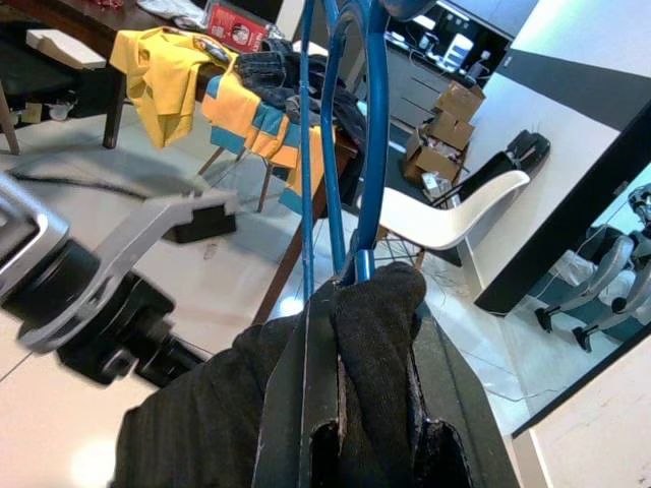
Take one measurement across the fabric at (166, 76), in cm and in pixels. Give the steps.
Actual size ≈ 21.6 cm
Edge pixels: (128, 96), (207, 55)
Size in the image = √((207 - 128)² + (96 - 55)²) = 89 px
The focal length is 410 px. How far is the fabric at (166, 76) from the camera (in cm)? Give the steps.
Depth = focal length × actual size / size in the image = 410 × 21.6 / 89 = 99.5 cm
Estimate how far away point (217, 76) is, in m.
0.94
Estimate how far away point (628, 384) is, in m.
1.06
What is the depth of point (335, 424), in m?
0.06
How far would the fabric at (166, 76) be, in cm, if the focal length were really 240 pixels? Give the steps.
Depth = focal length × actual size / size in the image = 240 × 21.6 / 89 = 58.2 cm
